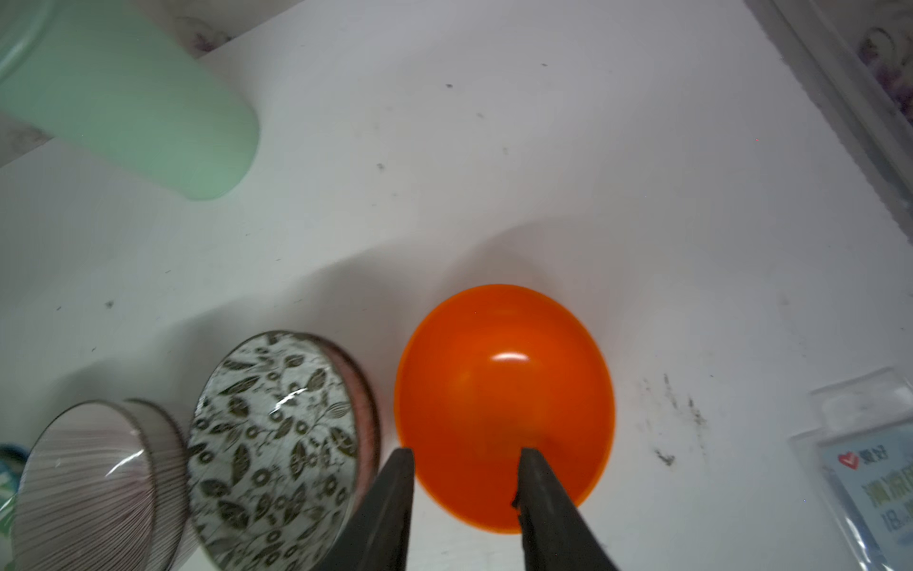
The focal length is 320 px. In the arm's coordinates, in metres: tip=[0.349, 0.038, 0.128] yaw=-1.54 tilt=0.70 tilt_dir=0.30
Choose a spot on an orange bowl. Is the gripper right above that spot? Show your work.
Orange bowl: pixel (502, 377)
Where the gripper would land: (497, 411)
Offset right in the image ~ 0.004 m
Offset up in the image ~ 0.019 m
Image right, in the arm's axes = (cos(yaw), sin(yaw)) = (cos(-1.54), sin(-1.54)) = (0.031, -1.000)
Image up, in the arm's axes = (-sin(yaw), cos(yaw)) = (1.000, 0.031)
Move = offset right * image right + offset up * image up = 0.004 * (0.031, -1.000) + 0.019 * (1.000, 0.031) = (0.019, -0.003) m
Goal = tip + move = (0.349, 0.038) + (0.019, -0.003) = (0.368, 0.035) m
Distance to move = sqrt(0.019**2 + (-0.003)**2) = 0.019 m
Lined up (within 0.02 m)? 0.019 < 0.02, so yes
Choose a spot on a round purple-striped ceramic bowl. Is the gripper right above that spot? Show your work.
Round purple-striped ceramic bowl: pixel (102, 488)
Where the gripper would land: (497, 411)
Offset right in the image ~ -0.266 m
Offset up in the image ~ -0.055 m
Image right, in the arm's axes = (cos(yaw), sin(yaw)) = (cos(-1.54), sin(-1.54)) = (0.031, -1.000)
Image up, in the arm's axes = (-sin(yaw), cos(yaw)) = (1.000, 0.031)
Move = offset right * image right + offset up * image up = -0.266 * (0.031, -1.000) + (-0.055) * (1.000, 0.031) = (-0.063, 0.264) m
Goal = tip + move = (0.349, 0.038) + (-0.063, 0.264) = (0.286, 0.302) m
Distance to move = sqrt((-0.063)**2 + 0.264**2) = 0.271 m
Lined up (within 0.02 m)? 0.271 >= 0.02, so no
